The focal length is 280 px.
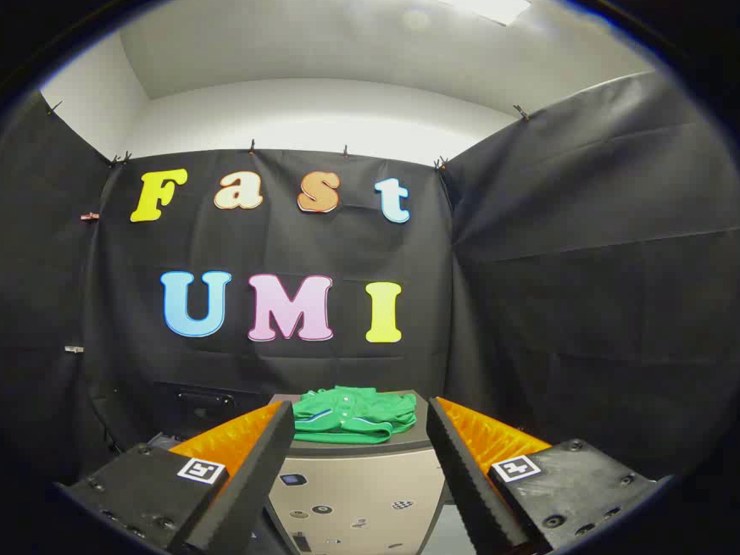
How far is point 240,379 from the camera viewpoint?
0.922m

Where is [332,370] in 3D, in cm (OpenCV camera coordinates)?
(-14.0, 40.3, 98.7)

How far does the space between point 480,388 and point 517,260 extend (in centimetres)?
56.3

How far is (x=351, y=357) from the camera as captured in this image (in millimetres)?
1015

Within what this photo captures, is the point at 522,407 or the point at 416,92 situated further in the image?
the point at 416,92

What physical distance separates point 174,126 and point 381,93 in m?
1.342

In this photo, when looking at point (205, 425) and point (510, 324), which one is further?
point (510, 324)

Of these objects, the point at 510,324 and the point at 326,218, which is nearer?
the point at 510,324

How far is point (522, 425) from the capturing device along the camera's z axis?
2.318 ft

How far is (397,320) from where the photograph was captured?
1.081m

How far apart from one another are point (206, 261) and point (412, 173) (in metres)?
1.053

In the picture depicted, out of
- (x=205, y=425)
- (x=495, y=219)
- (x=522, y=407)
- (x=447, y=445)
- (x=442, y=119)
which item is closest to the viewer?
(x=447, y=445)

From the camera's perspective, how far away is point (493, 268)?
94.4 centimetres

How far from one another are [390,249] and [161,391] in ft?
3.387

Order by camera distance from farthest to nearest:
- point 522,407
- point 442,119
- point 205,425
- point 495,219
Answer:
point 442,119, point 495,219, point 522,407, point 205,425

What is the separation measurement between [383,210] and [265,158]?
2.095ft

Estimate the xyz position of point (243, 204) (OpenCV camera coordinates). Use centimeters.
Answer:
(-53.4, -36.2, 106.2)

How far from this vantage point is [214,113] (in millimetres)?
1165

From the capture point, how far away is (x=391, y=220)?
1.191 meters

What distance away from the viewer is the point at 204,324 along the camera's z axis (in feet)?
3.011

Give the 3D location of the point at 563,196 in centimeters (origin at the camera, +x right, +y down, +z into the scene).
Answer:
(60.0, -29.8, 67.5)

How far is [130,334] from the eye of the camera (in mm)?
792

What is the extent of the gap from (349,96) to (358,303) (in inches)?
58.43
